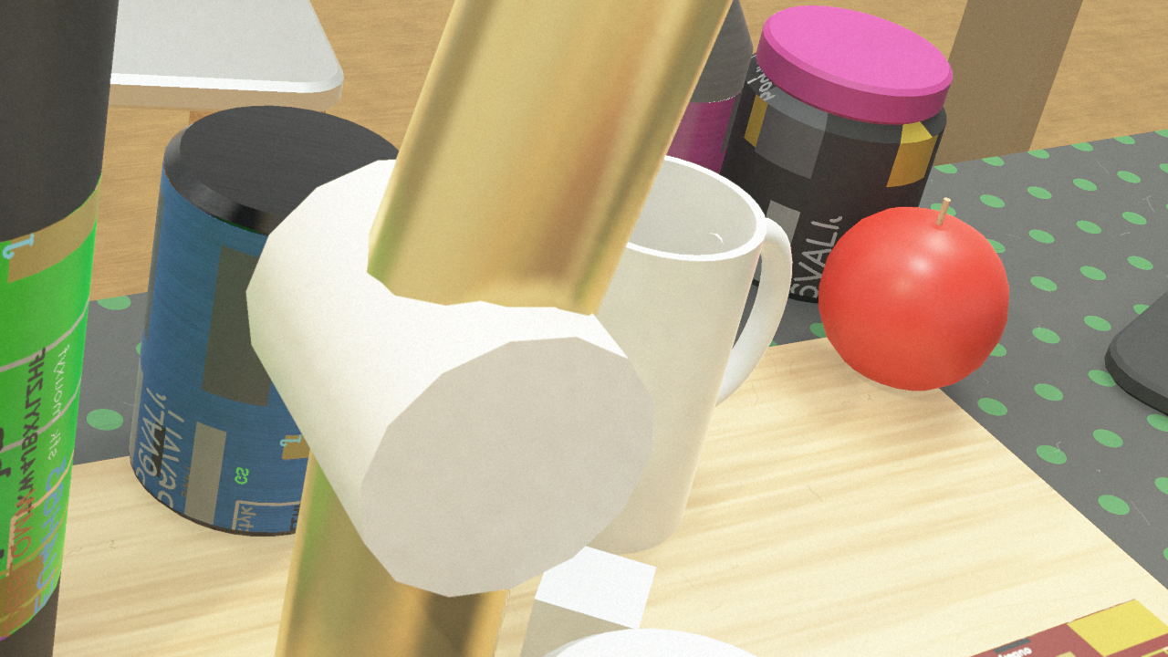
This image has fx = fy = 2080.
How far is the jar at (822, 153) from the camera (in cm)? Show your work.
Real size ~ 7.7 cm
Endpoints: (733, 124), (923, 187)
Size in the image = sqrt((923 - 733)**2 + (187 - 124)**2) = 200 px
Depth = focal length * real size / size in the image = 2080 * 7.7 / 200 = 80.1 cm
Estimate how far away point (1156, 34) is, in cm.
354.7
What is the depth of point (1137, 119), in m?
3.20
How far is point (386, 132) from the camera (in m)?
2.64
